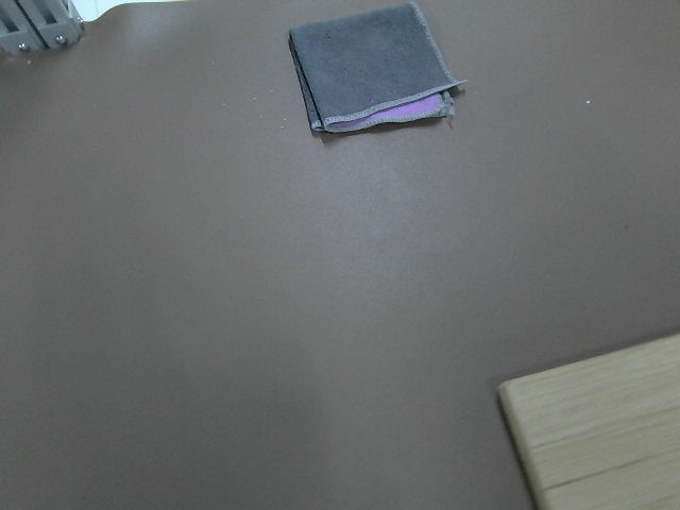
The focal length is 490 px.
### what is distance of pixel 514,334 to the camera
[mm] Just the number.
343

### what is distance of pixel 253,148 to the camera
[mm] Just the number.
409

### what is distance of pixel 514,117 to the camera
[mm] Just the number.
423

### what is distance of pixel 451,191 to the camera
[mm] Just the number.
392

